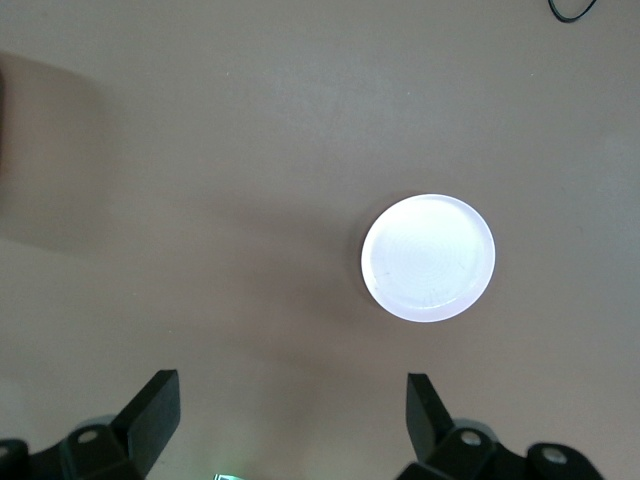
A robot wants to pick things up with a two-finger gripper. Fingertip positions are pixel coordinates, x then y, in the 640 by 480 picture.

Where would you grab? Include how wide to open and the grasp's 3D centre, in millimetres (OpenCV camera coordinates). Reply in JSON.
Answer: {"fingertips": [[429, 214], [433, 188]], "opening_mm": 35, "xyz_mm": [151, -56, 538]}

